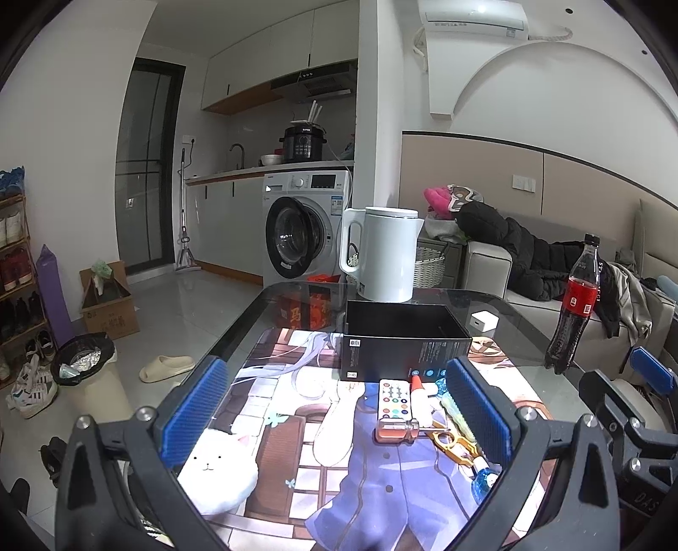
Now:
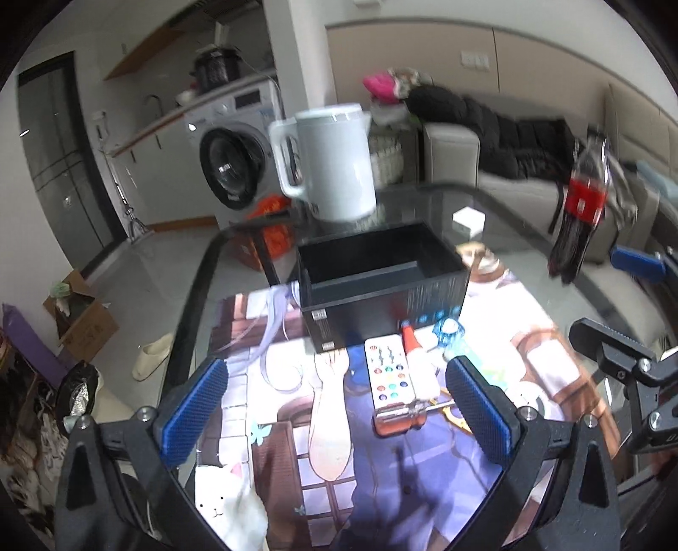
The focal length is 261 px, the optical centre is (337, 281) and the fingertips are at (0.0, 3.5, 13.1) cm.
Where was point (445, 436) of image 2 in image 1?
[431, 455]
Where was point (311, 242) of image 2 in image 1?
[358, 301]
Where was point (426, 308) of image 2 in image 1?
[433, 363]
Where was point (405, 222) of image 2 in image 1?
[432, 305]
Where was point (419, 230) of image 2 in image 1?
[440, 313]
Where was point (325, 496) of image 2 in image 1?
[317, 477]
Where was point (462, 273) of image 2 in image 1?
[466, 340]
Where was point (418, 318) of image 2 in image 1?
[426, 371]
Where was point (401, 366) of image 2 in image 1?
[405, 400]
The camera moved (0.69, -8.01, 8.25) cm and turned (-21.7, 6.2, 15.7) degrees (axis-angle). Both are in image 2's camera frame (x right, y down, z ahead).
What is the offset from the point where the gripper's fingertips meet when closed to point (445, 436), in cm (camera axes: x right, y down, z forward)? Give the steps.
Same point in image 1: (431, 455)
Lens distortion: significant, but it mostly cancels in the depth
With the camera's turn undone = (431, 455) rotated by (21.7, -6.2, -15.7) degrees = (414, 312)
Disparity in y = 312 - 436 = -124 px
Pixels from centre = 312 - 281 = 31 px
Depth = (focal length · move down - pixels from centre · move ahead) / disparity = (261 · (-8.01) - 31 · 8.25) / (-124) = (-2090.61 - 255.75) / (-124) = -2346.36 / (-124) = 18.9 cm
Right of the camera ≈ 9.7 cm
Down from the camera ≈ 13.9 cm
From the fingertips = (right, down, depth) - fingertips = (9.7, 13.9, 18.9) - (0.0, 3.5, 13.1) = (9.7, 10.4, 5.8) cm
Is that point where the fingertips would close? no
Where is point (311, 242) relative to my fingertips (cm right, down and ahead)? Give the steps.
Same point in image 1: (358, 301)
Lens distortion: small
With the camera's turn undone = (358, 301) rotated by (21.7, -6.2, -15.7) degrees = (321, 198)
Disparity in y = 198 - 242 = -44 px
Pixels from centre = 198 - 281 = -83 px
Depth = (focal length · move down - pixels from centre · move ahead) / disparity = (261 · (-8.01) - (-83) · 8.25) / (-44) = (-2090.61 - (-684.75)) / (-44) = -1405.86 / (-44) = 32.0 cm
Right of the camera = (x - centre x) · depth / focal length = (311 - 337) · 32.0 / 261 = -3.2 cm
Down from the camera = (y - centre y) · depth / focal length = (242 - 281) · 32.0 / 261 = -4.8 cm
From the fingertips = (right, down, depth) - fingertips = (-3.2, -4.8, 32.0) - (0.0, 3.5, 13.1) = (-3.2, -8.3, 18.9) cm
Is that point where the fingertips would close? no
